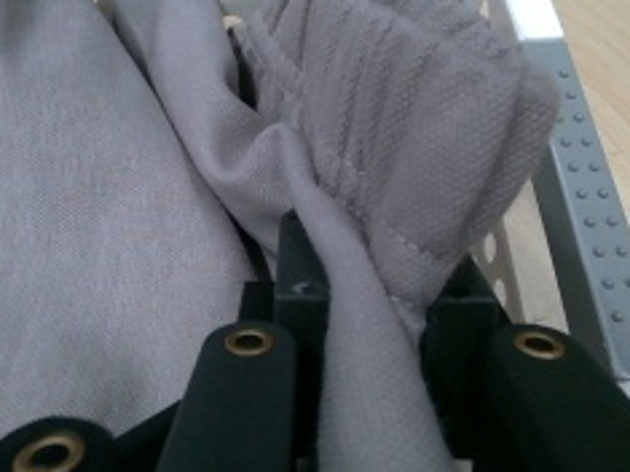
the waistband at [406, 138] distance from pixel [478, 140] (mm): 12
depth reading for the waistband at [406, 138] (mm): 83
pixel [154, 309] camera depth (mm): 118
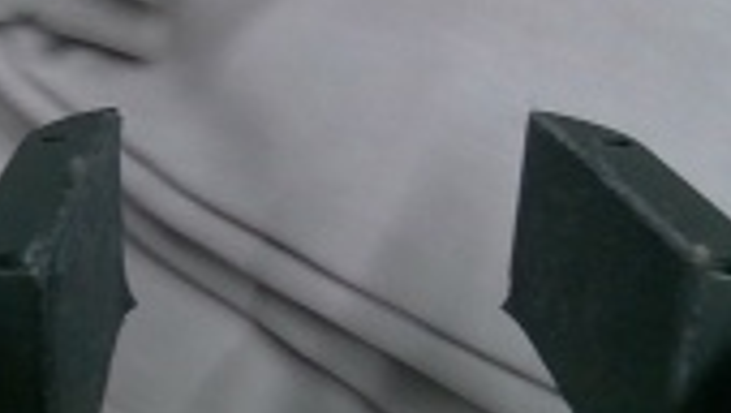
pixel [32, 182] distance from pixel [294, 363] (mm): 68
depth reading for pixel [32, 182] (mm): 81
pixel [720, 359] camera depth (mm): 76
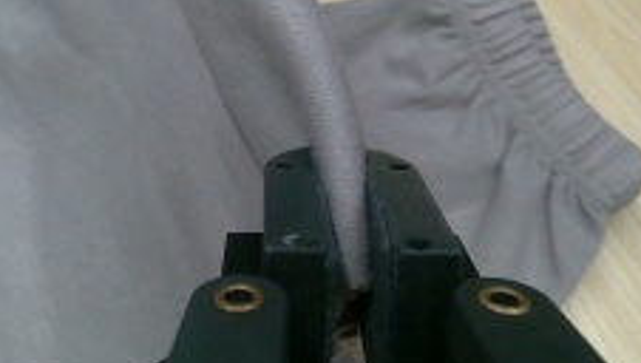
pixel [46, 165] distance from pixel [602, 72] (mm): 265
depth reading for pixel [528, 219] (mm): 256
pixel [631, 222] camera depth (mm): 273
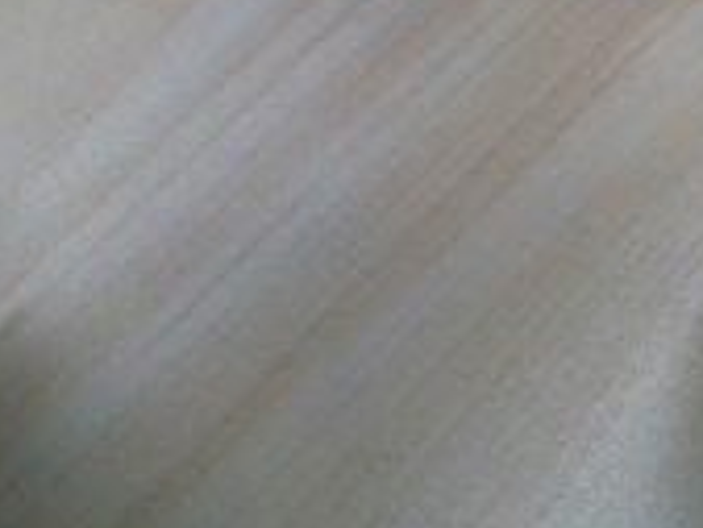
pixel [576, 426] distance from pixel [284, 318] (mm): 33
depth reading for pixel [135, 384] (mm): 98
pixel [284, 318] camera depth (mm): 102
